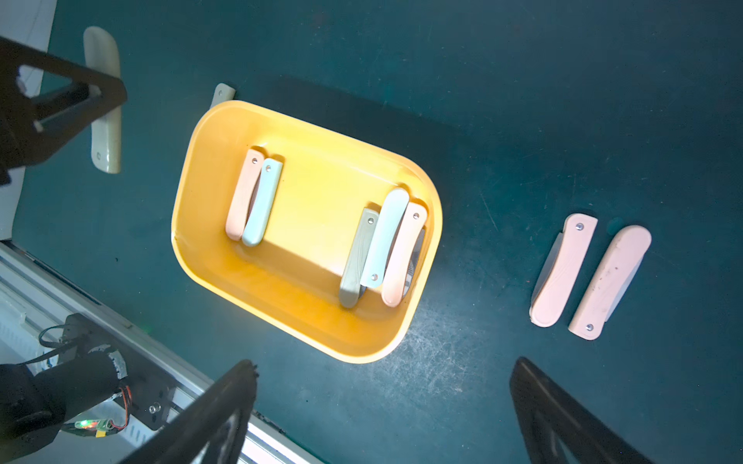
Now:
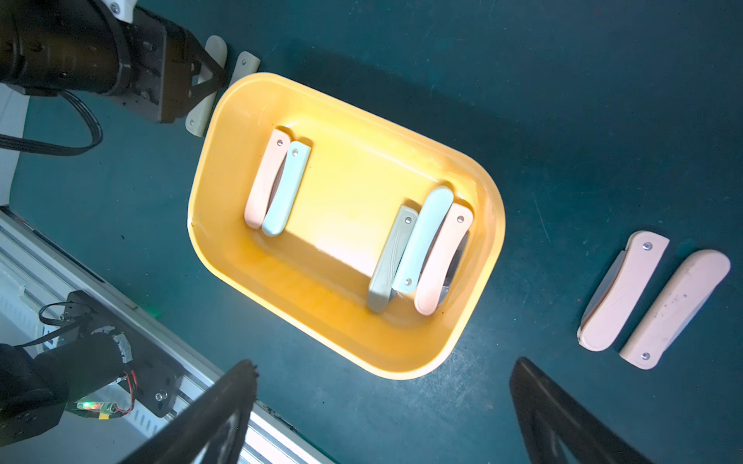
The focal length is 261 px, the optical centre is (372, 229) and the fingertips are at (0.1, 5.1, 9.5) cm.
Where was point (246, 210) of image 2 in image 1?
[227, 223]
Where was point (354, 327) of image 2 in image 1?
[329, 323]
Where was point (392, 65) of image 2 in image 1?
[348, 86]
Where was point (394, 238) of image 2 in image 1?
[360, 238]
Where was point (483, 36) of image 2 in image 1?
[425, 55]
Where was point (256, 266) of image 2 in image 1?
[238, 275]
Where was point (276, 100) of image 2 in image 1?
[247, 123]
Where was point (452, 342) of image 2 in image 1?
[406, 322]
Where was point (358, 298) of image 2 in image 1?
[332, 297]
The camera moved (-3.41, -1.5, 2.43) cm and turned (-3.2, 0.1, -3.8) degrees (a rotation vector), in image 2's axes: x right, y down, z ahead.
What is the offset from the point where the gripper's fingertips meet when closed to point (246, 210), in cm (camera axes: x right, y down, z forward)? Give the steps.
Match in image 1: (227, 223)
Lens distortion: small
Corrected for the turn = (227, 223) rotated by (3.2, -0.1, 3.8) degrees = (227, 199)
Disparity in x = 227 − 246 = -19 px
Pixels from centre = 227 − 372 = -145 px
Depth = (focal length × move right − pixels from centre × move ahead) ÷ disparity = (261 × (-3.41) − (-145) × 2.43) ÷ (-19) = (-890.01 − (-352.35)) ÷ (-19) = -537.66 ÷ (-19) = 28.3 cm
Right of the camera = (x − centre x) × depth ÷ focal length = (246 − 372) × 28.3 ÷ 261 = -13.7 cm
Down from the camera = (y − centre y) × depth ÷ focal length = (210 − 229) × 28.3 ÷ 261 = -2.1 cm
Offset = (right, down, depth) − fingertips = (-13.7, -2.1, 28.3) − (0.1, 5.1, 9.5) = (-13.8, -7.2, 18.8) cm
Between the fingers? no
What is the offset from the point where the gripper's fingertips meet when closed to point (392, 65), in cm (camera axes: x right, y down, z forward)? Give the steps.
Match in image 1: (348, 86)
Lens distortion: small
Corrected for the turn = (348, 86) rotated by (3.2, -0.1, 3.8) degrees = (357, 65)
Disparity in x = 357 − 392 = -35 px
Pixels from centre = 357 − 372 = -15 px
Depth = (focal length × move right − pixels from centre × move ahead) ÷ disparity = (261 × (-3.41) − (-15) × 2.43) ÷ (-35) = (-890.01 − (-36.45)) ÷ (-35) = -853.56 ÷ (-35) = 24.4 cm
Right of the camera ≈ 1.8 cm
Down from the camera ≈ -14.3 cm
Offset = (right, down, depth) − fingertips = (1.8, -14.3, 24.4) − (0.1, 5.1, 9.5) = (1.7, -19.4, 14.9) cm
Between the fingers? no
